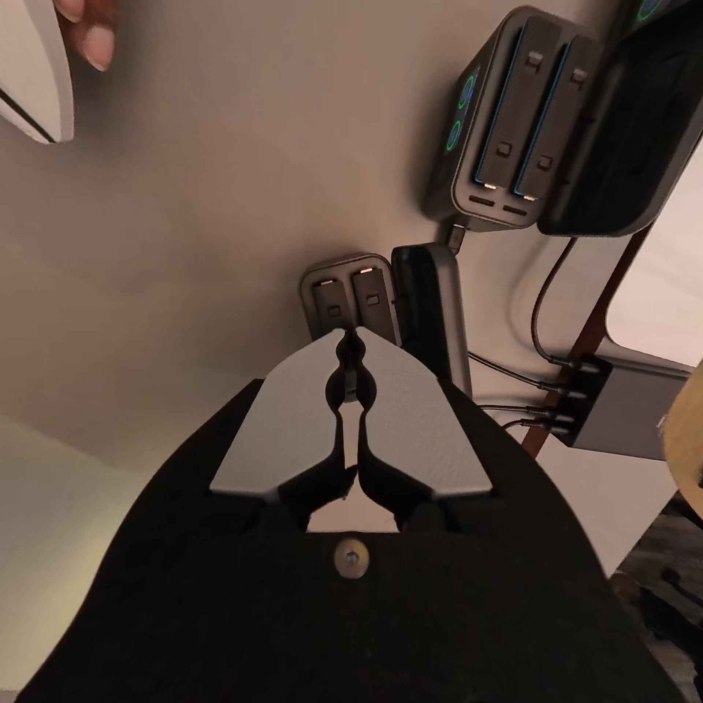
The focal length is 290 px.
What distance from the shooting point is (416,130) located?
168 mm

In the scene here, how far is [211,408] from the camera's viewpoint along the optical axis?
21.6 centimetres

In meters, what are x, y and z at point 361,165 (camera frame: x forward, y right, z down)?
(0.171, 0.006, -0.108)

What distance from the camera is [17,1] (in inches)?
3.25

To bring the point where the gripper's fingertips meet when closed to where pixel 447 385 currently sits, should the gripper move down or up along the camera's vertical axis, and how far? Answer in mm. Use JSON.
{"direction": "down", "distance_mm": 19}

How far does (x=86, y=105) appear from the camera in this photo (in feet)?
0.502

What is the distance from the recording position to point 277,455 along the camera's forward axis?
7.1 cm

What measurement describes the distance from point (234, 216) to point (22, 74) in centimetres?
9.0

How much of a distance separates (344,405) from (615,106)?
0.211 metres

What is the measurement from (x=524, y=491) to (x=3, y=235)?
0.277 metres

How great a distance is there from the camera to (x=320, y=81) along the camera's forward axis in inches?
6.18

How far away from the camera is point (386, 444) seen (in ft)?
0.243

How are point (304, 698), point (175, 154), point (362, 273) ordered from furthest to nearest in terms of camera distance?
point (175, 154) > point (362, 273) > point (304, 698)

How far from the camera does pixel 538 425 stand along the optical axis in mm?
225

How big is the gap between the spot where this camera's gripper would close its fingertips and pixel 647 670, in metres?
0.123

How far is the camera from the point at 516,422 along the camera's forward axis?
0.744ft

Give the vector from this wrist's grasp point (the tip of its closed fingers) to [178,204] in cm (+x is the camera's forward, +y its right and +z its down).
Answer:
(2.7, -10.1, -7.7)

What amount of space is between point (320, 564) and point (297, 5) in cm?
22.9

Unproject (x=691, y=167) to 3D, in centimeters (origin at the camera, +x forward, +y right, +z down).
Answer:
(18.2, 21.0, -11.4)

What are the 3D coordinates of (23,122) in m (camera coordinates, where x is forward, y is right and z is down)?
(0.104, -0.115, -0.081)

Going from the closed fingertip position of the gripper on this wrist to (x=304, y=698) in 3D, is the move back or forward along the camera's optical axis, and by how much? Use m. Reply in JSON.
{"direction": "back", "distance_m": 0.107}

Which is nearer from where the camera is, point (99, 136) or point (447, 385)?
point (447, 385)

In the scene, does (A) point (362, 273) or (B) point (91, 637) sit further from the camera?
(A) point (362, 273)

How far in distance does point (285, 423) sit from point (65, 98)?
136mm

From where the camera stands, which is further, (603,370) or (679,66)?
(603,370)

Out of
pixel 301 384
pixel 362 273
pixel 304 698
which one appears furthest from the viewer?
pixel 362 273

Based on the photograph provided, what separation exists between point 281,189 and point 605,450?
29.4 centimetres
